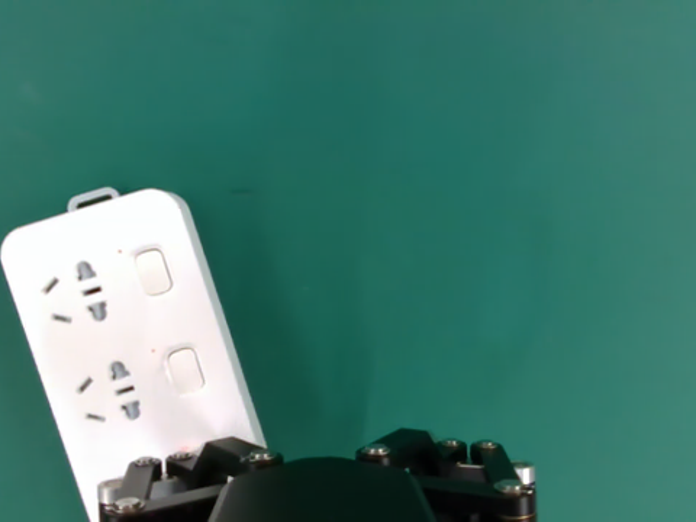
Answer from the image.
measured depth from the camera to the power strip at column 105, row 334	25.9 cm.
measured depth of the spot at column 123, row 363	26.0 cm.
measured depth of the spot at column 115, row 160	28.5 cm.
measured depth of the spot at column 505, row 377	29.9 cm.
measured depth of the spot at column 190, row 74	28.6 cm.
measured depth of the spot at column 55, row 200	28.3 cm.
